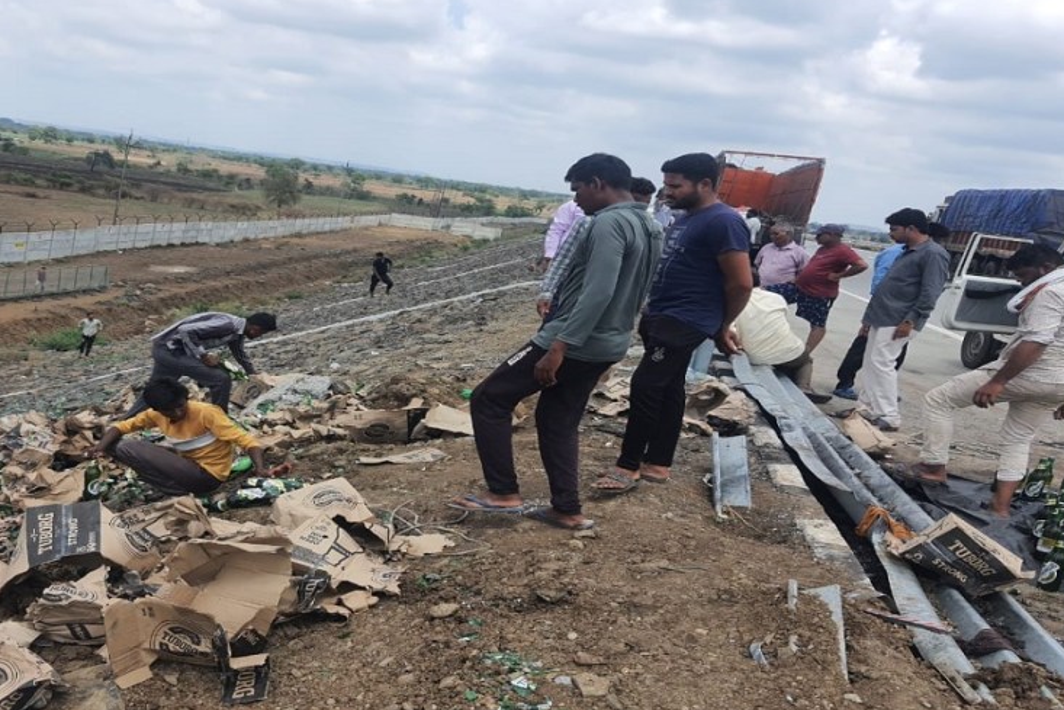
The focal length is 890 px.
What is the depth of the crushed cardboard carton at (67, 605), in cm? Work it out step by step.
Endpoints: (30, 605), (107, 605)
Physical span ≈ 28.5 cm
Span in pixels = 107 - 30 = 77 px
Depth = focal length * physical span / span in pixels = 890 * 28.5 / 77 = 329.4 cm
